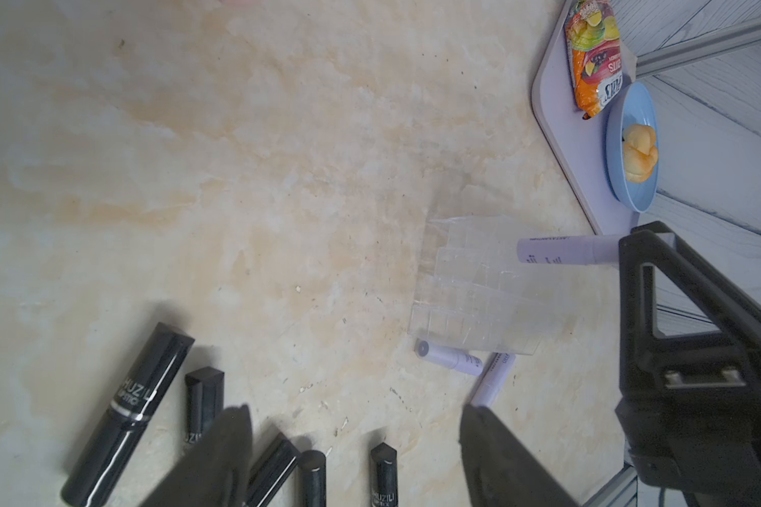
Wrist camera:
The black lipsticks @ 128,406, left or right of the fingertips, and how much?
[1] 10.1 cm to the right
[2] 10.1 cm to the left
2
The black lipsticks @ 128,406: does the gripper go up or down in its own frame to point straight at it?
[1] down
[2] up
1
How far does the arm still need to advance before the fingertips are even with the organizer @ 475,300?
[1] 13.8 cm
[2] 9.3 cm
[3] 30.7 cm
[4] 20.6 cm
4
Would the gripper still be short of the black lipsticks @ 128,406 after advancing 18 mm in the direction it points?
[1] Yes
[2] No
1
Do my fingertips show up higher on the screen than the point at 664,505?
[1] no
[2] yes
2
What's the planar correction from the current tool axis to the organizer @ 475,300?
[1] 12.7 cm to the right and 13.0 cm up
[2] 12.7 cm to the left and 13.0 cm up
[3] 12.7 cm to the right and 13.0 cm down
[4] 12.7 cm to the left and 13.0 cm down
3
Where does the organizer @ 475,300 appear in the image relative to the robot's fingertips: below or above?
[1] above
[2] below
1
